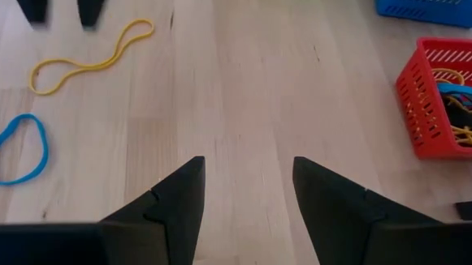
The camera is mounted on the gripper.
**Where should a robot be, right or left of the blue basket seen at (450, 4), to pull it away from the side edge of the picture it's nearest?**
left

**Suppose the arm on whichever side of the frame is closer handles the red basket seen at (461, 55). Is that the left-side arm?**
no

